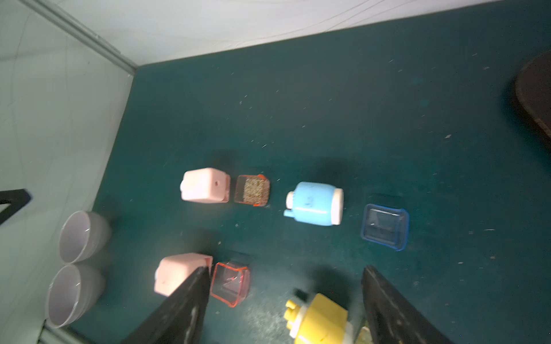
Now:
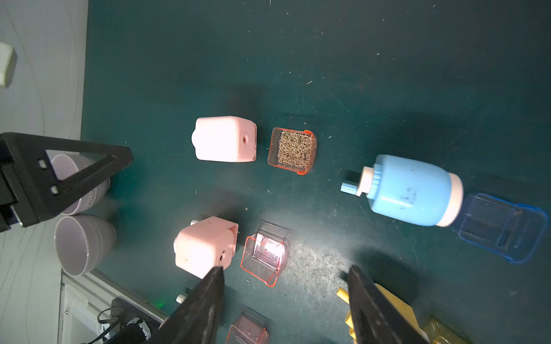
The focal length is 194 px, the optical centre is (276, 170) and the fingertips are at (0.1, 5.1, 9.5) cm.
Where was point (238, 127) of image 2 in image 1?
[212, 174]
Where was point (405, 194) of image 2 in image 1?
[307, 201]
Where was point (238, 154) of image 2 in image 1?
[210, 193]
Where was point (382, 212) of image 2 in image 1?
[299, 219]
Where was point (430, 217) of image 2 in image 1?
[324, 216]
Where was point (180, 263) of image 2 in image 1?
[158, 287]
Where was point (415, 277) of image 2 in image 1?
[346, 283]
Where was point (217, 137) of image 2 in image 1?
[197, 182]
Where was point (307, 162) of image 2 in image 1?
[263, 199]
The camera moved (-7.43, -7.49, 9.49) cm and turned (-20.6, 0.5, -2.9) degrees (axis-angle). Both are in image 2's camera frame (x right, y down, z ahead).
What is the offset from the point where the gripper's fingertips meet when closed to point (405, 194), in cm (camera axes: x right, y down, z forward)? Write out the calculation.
Match in image 1: (307, 201)
Lens distortion: small
Corrected for the turn = (307, 201) rotated by (20.6, -0.5, 2.9) degrees = (306, 132)
Disparity in x = 306 - 405 = -99 px
Pixels from centre = 306 - 276 = 30 px
Depth = (focal length * move right - pixels from centre * move ahead) / disparity = (194 * (-7.43) - 30 * 9.49) / (-99) = (-1441.42 - 284.7) / (-99) = -1726.12 / (-99) = 17.4 cm
Right of the camera = (x - centre x) * depth / focal length = (405 - 276) * 17.4 / 194 = 11.6 cm
Down from the camera = (y - centre y) * depth / focal length = (194 - 170) * 17.4 / 194 = 2.2 cm
From the fingertips = (right, down, depth) - fingertips = (11.6, 2.2, 17.4) - (0.1, 5.1, 9.5) = (11.5, -2.9, 7.9) cm
Between the fingers? no
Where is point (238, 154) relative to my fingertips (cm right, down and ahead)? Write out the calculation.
Match in image 1: (210, 193)
Lens distortion: small, but non-square pixels can throw off triangulation
Depth ≈ 25.1 cm
Right of the camera ≈ -5.0 cm
Down from the camera ≈ -1.9 cm
From the fingertips = (right, down, depth) - fingertips = (-5.0, -1.9, 25.1) - (0.1, 5.1, 9.5) = (-5.1, -7.0, 15.6) cm
Between the fingers? no
